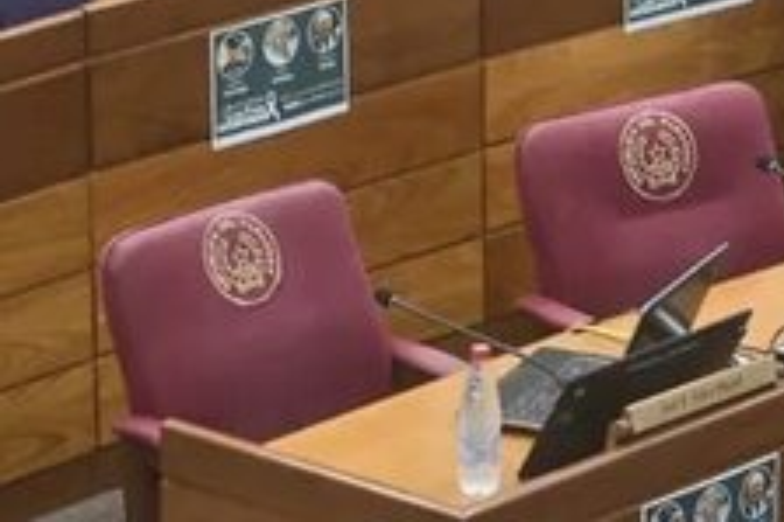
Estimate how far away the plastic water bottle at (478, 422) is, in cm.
1092.9
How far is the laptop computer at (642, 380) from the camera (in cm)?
1092.9
